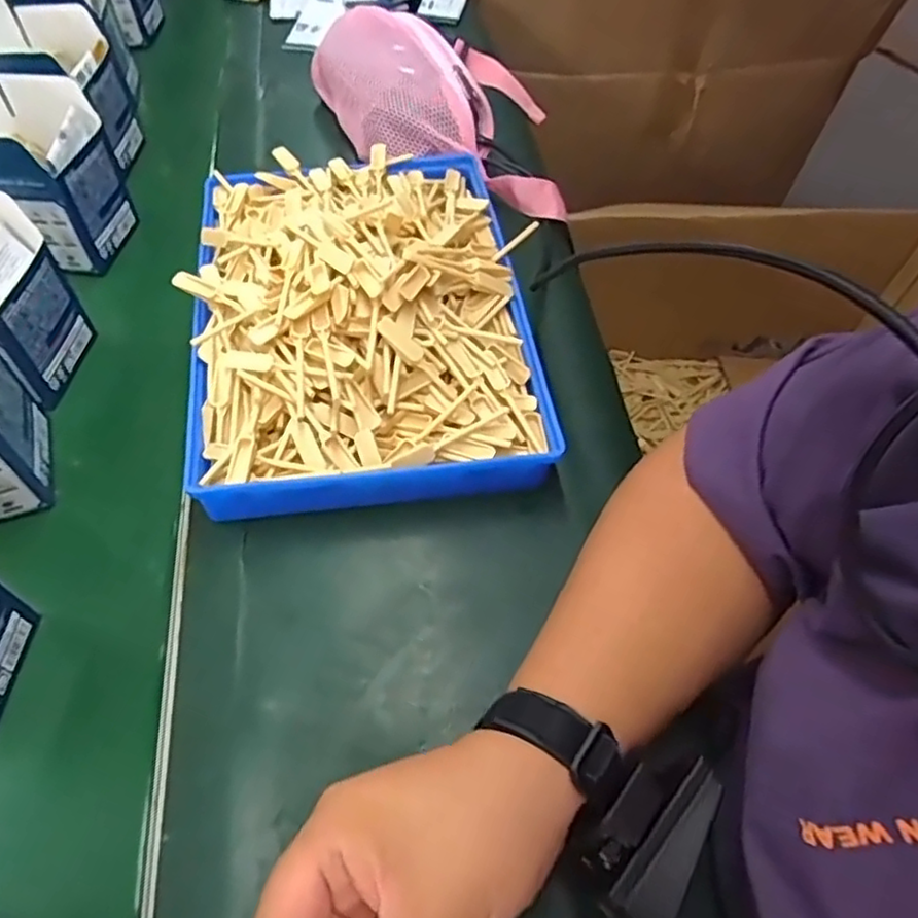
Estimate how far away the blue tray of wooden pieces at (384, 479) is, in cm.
49.7
